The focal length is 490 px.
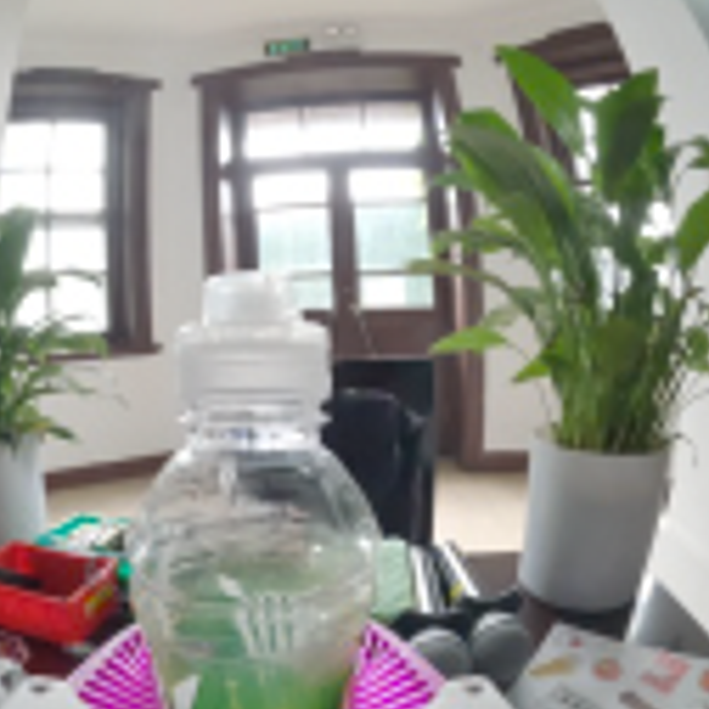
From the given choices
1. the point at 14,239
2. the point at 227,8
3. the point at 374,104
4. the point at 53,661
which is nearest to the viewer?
the point at 53,661

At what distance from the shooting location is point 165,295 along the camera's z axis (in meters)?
3.14

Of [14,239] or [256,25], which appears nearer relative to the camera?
[14,239]

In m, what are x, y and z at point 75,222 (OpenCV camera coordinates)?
(-1.848, -0.973, 2.908)

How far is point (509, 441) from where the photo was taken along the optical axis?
3.14 m

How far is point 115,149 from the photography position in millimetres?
3037

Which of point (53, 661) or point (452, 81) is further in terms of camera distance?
point (452, 81)

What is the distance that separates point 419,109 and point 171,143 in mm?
1783

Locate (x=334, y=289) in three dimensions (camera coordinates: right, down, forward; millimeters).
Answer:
(-126, -452, 3409)

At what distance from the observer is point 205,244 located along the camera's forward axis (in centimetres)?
314.1

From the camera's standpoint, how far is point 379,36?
9.632 ft

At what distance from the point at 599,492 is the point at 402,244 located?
10.326 feet

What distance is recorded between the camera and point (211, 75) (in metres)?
2.96

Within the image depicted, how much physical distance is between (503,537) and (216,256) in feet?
7.97

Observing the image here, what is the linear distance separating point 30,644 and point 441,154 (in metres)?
3.52

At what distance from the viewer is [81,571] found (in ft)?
1.25

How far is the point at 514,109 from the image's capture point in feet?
9.64
